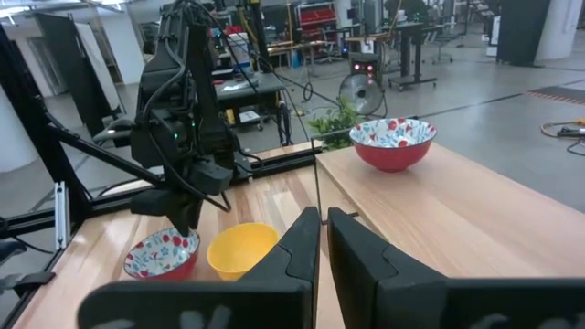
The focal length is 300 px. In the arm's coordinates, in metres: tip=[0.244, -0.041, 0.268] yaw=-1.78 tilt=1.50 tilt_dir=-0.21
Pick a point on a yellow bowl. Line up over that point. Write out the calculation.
Yellow bowl: pixel (244, 242)
Going straight down, the gripper lands: below the image
Error right in the image: about -0.119 m
Error up in the image: about 0.322 m
Image right, in the arm's axes = (cos(yaw), sin(yaw)) = (cos(-1.78), sin(-1.78)) = (-0.208, -0.978)
Image up, in the arm's axes = (-sin(yaw), cos(yaw)) = (0.978, -0.208)
Move = error right * image right + error up * image up = -0.119 * (-0.208, -0.978) + 0.322 * (0.978, -0.208) = (0.340, 0.049) m
New position = tip + move = (0.244, -0.041) + (0.340, 0.049) = (0.584, 0.008) m
Length of the move = sqrt(0.340^2 + 0.049^2) = 0.344 m
Lined up to begin with (within 0.02 m)? 0.344 >= 0.02, so no
